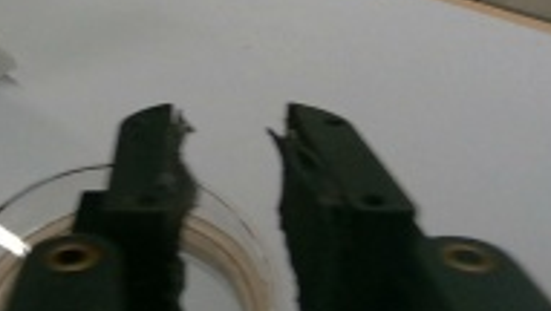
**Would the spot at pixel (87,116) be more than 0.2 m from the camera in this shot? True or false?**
True.

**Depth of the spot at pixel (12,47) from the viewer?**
0.393 m.

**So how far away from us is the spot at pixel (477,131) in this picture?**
0.354 m.

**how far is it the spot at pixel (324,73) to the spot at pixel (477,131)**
0.092 m.

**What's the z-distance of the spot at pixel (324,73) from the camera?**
0.388 m.

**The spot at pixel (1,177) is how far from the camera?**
0.306 m.

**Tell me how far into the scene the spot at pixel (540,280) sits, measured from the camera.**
0.285 m.

